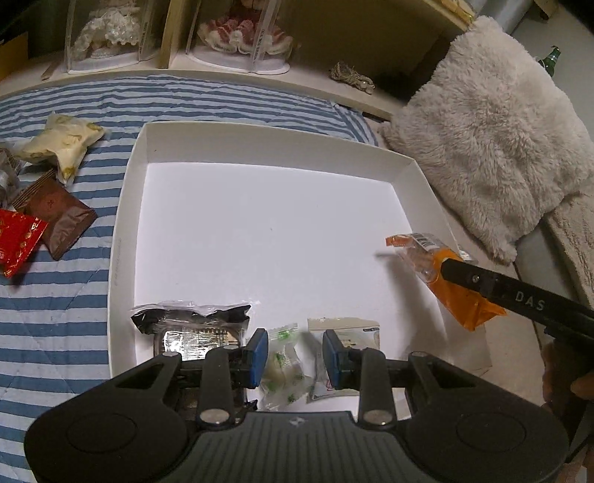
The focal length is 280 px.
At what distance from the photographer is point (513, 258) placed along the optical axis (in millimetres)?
437

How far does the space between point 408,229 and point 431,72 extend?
2.167ft

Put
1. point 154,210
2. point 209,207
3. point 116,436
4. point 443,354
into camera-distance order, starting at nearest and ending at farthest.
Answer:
point 116,436
point 154,210
point 209,207
point 443,354

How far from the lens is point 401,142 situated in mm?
421

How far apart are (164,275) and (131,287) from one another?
0.030m

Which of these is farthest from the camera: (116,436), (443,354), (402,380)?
(443,354)

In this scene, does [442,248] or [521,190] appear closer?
[442,248]

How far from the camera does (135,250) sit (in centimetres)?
20.0

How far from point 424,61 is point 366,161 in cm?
61.6

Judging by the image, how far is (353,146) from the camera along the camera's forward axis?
11.48 inches

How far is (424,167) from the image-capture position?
1.354 feet

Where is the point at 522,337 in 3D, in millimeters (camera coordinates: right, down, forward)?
(419, 122, 375)

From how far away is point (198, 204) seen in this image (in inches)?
9.39

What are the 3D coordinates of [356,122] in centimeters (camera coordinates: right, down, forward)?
(10.2, -25.2, 41.3)

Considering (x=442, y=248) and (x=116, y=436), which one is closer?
(x=116, y=436)

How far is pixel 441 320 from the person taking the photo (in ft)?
0.939

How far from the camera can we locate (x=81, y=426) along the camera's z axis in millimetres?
43

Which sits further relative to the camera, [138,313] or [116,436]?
[138,313]

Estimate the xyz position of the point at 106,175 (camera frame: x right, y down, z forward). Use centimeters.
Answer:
(-18.5, -9.3, 21.3)

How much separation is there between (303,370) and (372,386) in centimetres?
12.4

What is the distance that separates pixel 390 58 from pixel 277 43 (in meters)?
0.413

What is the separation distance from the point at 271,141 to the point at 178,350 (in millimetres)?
217

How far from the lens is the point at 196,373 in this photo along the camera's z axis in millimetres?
91
